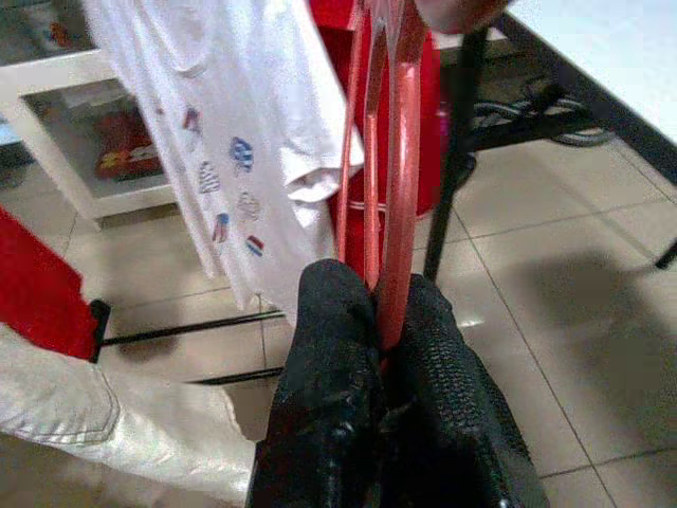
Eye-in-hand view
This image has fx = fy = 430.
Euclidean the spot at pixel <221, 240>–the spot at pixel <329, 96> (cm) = 40.2
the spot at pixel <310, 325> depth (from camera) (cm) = 6.9
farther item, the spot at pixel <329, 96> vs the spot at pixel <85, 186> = spot at pixel <85, 186>
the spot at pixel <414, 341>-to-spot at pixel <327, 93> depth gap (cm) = 27.0
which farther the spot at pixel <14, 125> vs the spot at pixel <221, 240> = spot at pixel <14, 125>
